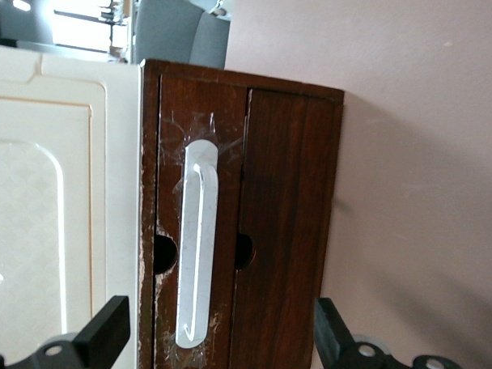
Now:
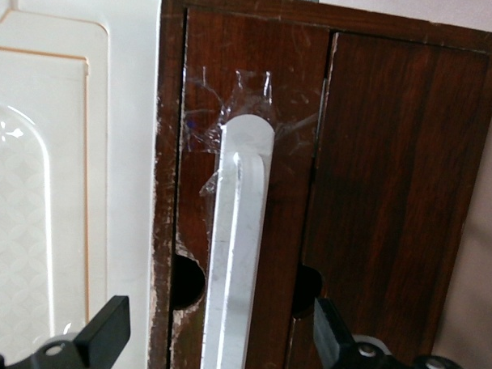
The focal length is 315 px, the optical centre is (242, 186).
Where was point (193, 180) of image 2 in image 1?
[167, 183]
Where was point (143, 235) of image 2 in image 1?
[132, 223]
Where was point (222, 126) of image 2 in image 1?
[185, 147]
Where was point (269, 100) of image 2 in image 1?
[213, 130]
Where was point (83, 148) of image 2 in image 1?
[88, 166]
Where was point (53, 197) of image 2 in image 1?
[64, 203]
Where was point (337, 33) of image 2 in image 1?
[251, 89]
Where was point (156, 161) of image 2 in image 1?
[142, 172]
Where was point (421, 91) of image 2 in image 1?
[300, 121]
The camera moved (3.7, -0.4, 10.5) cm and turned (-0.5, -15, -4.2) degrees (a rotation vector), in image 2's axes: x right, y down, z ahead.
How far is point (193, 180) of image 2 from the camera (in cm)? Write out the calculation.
Same point in image 1: (167, 183)
Lens distortion: small
Corrected for the turn = (167, 183) rotated by (0.5, 15, 4.2) degrees = (251, 178)
Parallax in x = 251 - 193 = 58 px
Pixels from centre = 251 - 242 = 9 px
Depth = (focal length × move right - pixels from centre × move ahead) / parallax = (315 × 3.7 - 9 × 10.5) / 58 = (1165.5 - 94.5) / 58 = 1071 / 58 = 18.5 cm
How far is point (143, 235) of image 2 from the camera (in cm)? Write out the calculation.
Same point in image 1: (132, 223)
Lens distortion: small
Corrected for the turn = (132, 223) rotated by (0.5, 15, 4.2) degrees = (216, 213)
Parallax in x = 216 - 143 = 73 px
Pixels from centre = 216 - 242 = -26 px
Depth = (focal length × move right - pixels from centre × move ahead) / parallax = (315 × 3.7 - (-26) × 10.5) / 73 = (1165.5 - (-273)) / 73 = 1438.5 / 73 = 19.7 cm
